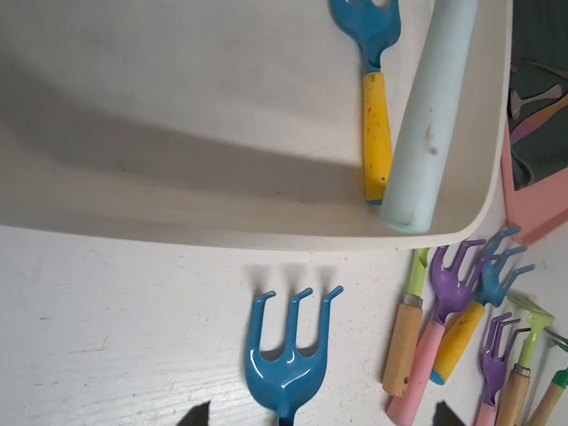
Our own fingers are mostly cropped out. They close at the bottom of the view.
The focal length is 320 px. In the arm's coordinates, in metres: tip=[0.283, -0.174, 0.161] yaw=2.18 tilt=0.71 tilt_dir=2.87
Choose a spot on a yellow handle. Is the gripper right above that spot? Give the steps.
Yellow handle: pixel (377, 136)
Going straight down, the gripper lands at: (202, 309)
Offset right in the image ≈ 0.135 m
Offset up in the image ≈ 0.123 m
Image right, in the arm's axes = (cos(yaw), sin(yaw)) = (cos(2.18), sin(2.18)) = (-0.572, 0.820)
Image up, in the arm's axes = (-sin(yaw), cos(yaw)) = (-0.820, -0.572)
Move = offset right * image right + offset up * image up = 0.135 * (-0.572, 0.820) + 0.123 * (-0.820, -0.572) = (-0.178, 0.040) m
Target = tip + move = (0.283, -0.174) + (-0.178, 0.040) = (0.105, -0.134) m
Length of the move = sqrt((-0.178)^2 + 0.040^2) = 0.182 m
Lined up (within 0.02 m)? 0.182 >= 0.02, so no
